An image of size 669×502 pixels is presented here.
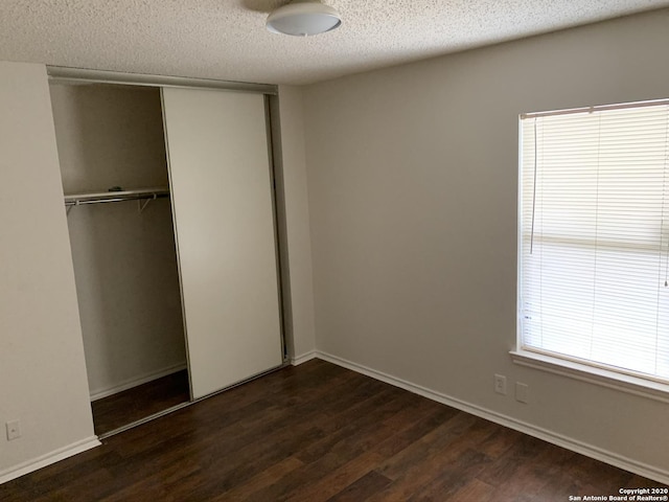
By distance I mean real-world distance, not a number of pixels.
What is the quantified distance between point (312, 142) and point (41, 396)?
2612mm

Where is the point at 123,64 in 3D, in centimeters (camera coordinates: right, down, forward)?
(-124, -110, 311)

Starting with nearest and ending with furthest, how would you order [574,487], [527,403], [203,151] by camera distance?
[574,487]
[527,403]
[203,151]

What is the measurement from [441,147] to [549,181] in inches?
28.5

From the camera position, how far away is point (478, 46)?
3.07m

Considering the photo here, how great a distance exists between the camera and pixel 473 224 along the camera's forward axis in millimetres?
3314

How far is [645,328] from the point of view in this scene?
9.00 feet

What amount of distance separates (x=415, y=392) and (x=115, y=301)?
94.2 inches

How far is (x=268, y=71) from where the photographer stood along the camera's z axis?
3547 mm

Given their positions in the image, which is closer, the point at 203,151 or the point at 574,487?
the point at 574,487

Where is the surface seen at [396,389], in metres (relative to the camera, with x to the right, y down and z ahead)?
(0.46, 1.03, 3.95)

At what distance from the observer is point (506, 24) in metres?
2.58

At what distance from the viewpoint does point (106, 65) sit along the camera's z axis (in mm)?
3119

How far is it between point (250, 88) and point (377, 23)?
1.74 meters

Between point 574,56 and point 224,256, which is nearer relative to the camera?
point 574,56

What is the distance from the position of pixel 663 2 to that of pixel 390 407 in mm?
2773

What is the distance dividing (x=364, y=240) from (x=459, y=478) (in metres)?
1.83

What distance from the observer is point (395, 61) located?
133 inches

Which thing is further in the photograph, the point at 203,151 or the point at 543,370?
the point at 203,151

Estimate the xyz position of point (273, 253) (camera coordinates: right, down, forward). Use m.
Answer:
(-0.50, 0.02, 4.36)

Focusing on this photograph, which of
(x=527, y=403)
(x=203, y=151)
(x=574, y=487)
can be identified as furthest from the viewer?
(x=203, y=151)

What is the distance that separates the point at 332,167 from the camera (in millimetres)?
4180

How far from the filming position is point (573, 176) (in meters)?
2.89
